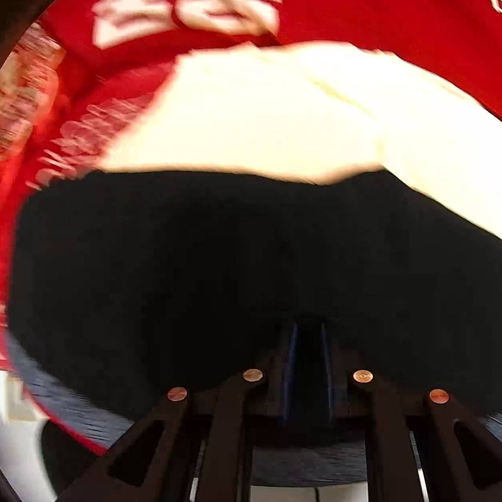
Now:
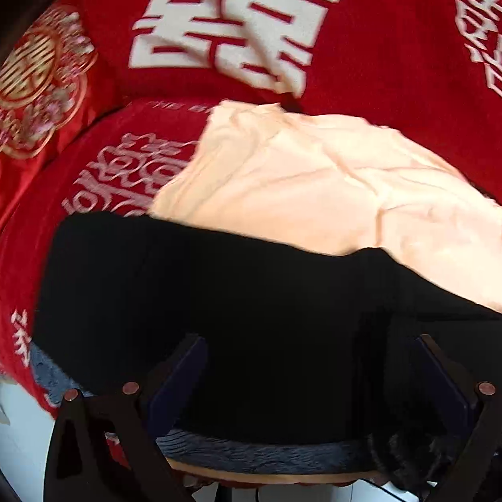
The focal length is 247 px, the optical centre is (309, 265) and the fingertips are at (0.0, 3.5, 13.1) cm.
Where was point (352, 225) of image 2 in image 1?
[342, 149]
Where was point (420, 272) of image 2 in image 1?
[440, 204]
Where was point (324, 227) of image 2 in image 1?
[301, 151]
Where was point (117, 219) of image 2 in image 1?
[69, 182]
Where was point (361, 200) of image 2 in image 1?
[354, 124]
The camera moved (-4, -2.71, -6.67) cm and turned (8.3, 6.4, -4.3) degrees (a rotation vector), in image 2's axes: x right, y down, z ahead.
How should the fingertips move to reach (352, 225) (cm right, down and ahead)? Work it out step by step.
In image 1: (342, 149)
Lens distortion: significant, but it mostly cancels in the depth
Without the rotation = (342, 149) rotated by (-8.3, -6.4, 4.3) degrees = (320, 193)
Parallax in x = 320 - 352 = -32 px
Pixels from centre = 320 - 309 = 11 px
Depth = (focal length × move right - pixels from centre × move ahead) / parallax = (247 × (-4) - 11 × (-6.67)) / (-32) = (-988 - (-73.37)) / (-32) = -914.63 / (-32) = 28.6 cm
Right of the camera = (x - centre x) × depth / focal length = (352 - 309) × 28.6 / 247 = 5.0 cm
Down from the camera = (y - centre y) × depth / focal length = (225 - 265) × 28.6 / 247 = -4.6 cm
From the fingertips = (right, down, depth) - fingertips = (5.0, -4.6, 28.6) - (0.0, 3.5, 13.1) = (5.0, -8.1, 15.5) cm
Would closing now pinch that exact spot? no
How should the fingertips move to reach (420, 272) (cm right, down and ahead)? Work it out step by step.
In image 1: (440, 204)
Lens distortion: too large to triangulate
Depth by eye ≈ 29.3 cm
Right of the camera ≈ 14.3 cm
Down from the camera ≈ 0.8 cm
From the fingertips = (right, down, depth) - fingertips = (14.3, 0.8, 29.3) - (0.0, 3.5, 13.1) = (14.3, -2.7, 16.2) cm
Would closing now pinch that exact spot? no
